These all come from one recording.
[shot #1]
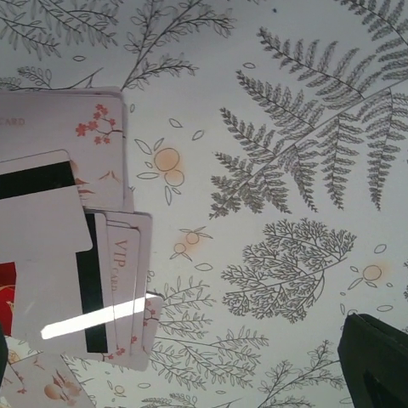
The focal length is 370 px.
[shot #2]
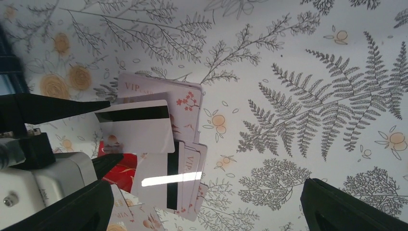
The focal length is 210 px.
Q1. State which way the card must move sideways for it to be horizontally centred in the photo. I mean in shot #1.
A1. Right

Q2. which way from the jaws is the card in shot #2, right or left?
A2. Left

